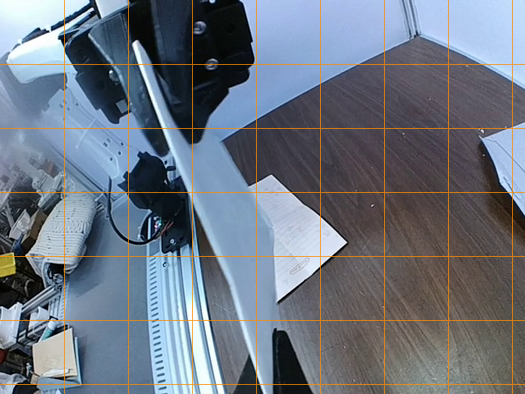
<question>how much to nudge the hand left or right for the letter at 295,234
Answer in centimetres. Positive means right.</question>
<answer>3.9</answer>
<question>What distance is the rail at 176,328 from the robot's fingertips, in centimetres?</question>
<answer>36.9</answer>
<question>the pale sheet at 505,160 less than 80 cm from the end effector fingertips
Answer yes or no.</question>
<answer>Yes</answer>
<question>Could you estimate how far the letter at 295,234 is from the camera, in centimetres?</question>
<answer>39.7</answer>
